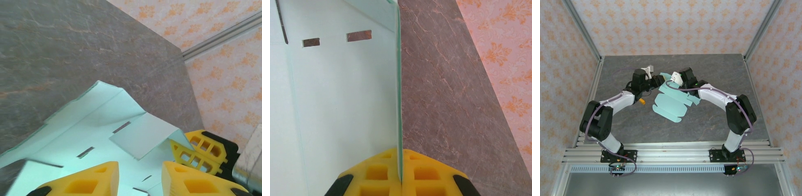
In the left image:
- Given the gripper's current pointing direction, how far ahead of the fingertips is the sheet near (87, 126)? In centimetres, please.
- 5.3 centimeters.
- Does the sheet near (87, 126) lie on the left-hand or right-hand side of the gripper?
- Left.
